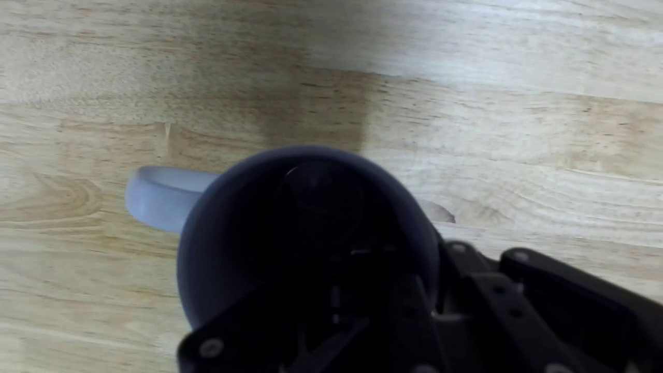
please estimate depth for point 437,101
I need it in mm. approximately 270 millimetres
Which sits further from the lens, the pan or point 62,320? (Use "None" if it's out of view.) None
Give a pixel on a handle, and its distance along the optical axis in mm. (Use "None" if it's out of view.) 161,207, 149 millimetres
